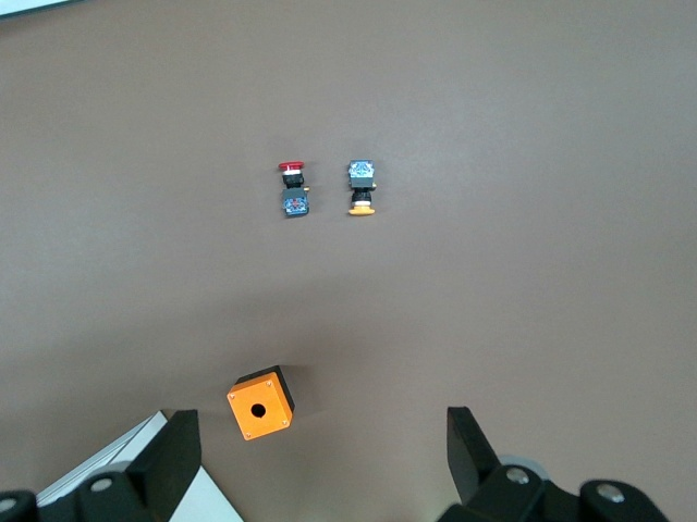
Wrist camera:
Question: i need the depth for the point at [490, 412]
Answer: 682 mm

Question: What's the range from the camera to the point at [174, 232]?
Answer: 652 mm

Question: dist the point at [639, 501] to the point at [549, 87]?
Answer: 655 mm

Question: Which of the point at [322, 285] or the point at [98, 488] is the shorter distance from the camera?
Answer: The point at [98, 488]

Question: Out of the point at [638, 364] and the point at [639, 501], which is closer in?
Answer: The point at [639, 501]

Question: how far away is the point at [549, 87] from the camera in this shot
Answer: 620 mm

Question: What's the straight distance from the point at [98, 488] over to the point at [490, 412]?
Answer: 675 mm

